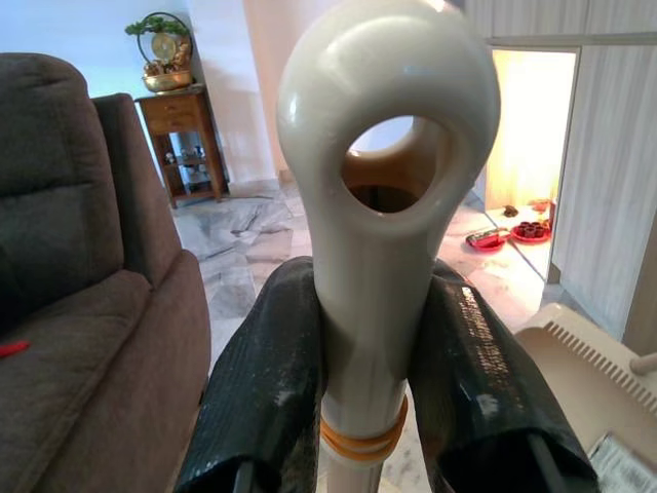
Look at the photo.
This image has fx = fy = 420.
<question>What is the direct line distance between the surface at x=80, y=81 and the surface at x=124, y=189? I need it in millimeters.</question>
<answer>~212 mm</answer>
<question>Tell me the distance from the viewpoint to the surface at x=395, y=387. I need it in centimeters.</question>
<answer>~8.8 cm</answer>
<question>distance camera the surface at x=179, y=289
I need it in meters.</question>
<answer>~0.885 m</answer>
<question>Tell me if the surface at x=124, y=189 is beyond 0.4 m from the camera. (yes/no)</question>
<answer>Yes</answer>
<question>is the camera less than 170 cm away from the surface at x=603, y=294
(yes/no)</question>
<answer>Yes</answer>
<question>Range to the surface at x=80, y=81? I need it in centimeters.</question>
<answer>~78.2 cm</answer>
